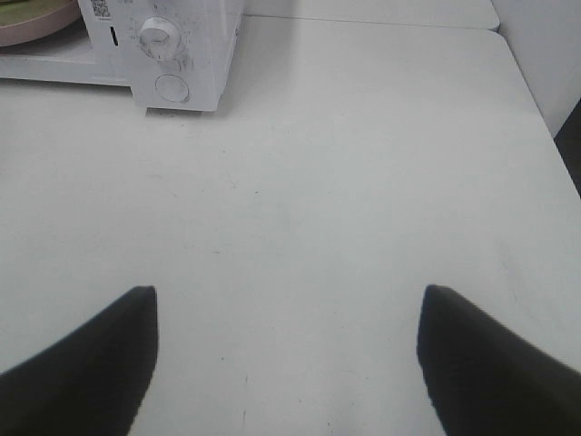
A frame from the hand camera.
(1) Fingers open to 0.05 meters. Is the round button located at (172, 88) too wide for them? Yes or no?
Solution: no
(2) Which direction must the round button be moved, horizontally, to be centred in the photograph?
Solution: right
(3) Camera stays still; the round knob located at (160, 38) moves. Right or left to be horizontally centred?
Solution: right
